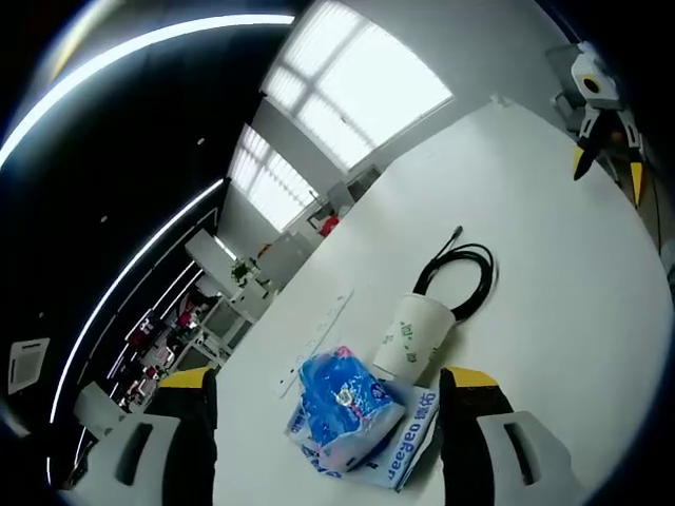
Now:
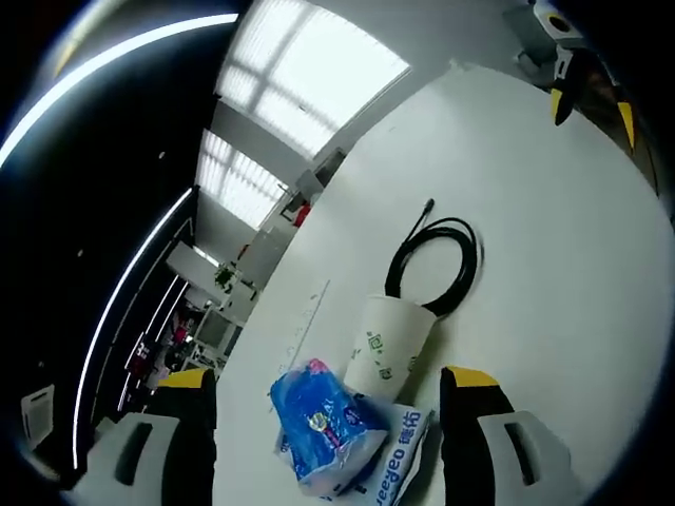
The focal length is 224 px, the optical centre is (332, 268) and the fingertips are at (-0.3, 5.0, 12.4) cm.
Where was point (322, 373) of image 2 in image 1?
[350, 358]
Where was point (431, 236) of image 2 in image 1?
[456, 258]
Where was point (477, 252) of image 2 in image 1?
[493, 273]
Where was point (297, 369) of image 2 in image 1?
[328, 353]
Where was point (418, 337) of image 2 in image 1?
[440, 333]
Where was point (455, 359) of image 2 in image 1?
[466, 356]
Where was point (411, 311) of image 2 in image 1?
[439, 309]
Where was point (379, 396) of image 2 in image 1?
[402, 378]
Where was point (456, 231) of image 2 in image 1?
[478, 255]
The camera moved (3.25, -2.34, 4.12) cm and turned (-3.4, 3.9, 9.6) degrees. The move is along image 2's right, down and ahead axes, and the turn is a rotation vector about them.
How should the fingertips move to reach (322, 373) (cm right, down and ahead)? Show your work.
Same point in image 1: (350, 358)
Lens distortion: too large to triangulate
Estimated depth: about 22.3 cm
Right of the camera: about -1.1 cm
Down from the camera: about 11.4 cm
From the fingertips = (right, down, depth) - fingertips = (-1.1, 11.4, 22.3) - (-0.3, 5.0, 12.4) = (-0.8, 6.4, 9.9) cm
Would closing now pinch that exact spot? no
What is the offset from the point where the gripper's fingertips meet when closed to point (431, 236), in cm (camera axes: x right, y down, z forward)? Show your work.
Same point in image 1: (456, 258)
Lens distortion: too large to triangulate
Estimated depth: about 27.4 cm
Right of the camera: about 13.2 cm
Down from the camera: about -4.2 cm
From the fingertips = (right, down, depth) - fingertips = (13.2, -4.2, 27.4) - (-0.3, 5.0, 12.4) = (13.5, -9.2, 15.0) cm
Would closing now pinch that exact spot? no
